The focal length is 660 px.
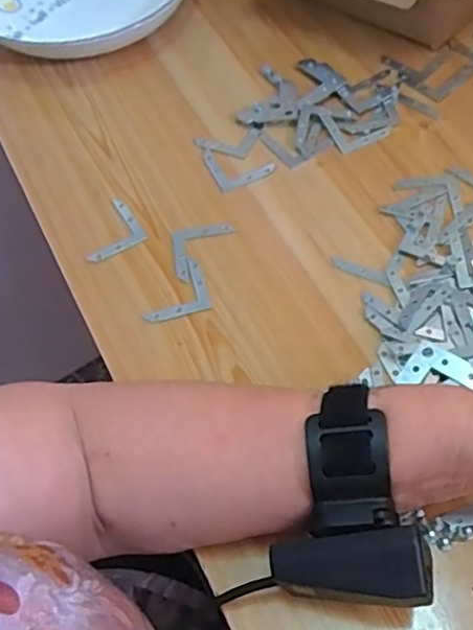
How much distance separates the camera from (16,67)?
570 millimetres

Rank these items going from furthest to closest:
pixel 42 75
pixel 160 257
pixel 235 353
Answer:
pixel 42 75
pixel 160 257
pixel 235 353

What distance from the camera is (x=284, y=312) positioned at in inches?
16.08

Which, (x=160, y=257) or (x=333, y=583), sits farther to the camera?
(x=160, y=257)

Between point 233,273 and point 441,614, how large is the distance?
237mm

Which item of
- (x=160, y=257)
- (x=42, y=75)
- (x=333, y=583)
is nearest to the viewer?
(x=333, y=583)

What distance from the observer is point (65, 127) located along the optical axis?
1.711ft

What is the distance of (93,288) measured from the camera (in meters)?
0.429

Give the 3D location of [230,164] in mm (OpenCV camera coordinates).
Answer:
(-2, -105, 484)

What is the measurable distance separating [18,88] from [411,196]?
1.059ft

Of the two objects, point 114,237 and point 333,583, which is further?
point 114,237

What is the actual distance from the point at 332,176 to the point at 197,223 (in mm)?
100

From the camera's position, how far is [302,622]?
30.5 cm

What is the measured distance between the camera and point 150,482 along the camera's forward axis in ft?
0.972

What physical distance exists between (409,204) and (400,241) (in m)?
0.035

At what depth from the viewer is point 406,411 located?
0.281 m

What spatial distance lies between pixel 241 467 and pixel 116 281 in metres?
0.188

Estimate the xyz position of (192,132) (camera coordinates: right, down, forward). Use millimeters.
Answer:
(-31, -133, 509)

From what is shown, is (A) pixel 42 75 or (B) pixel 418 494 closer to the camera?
(B) pixel 418 494

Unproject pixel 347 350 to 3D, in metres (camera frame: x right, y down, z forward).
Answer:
(0.067, 0.022, 0.387)

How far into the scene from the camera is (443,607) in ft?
0.989

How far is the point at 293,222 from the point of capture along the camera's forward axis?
0.446 meters

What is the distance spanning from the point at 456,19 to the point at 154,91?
244 mm
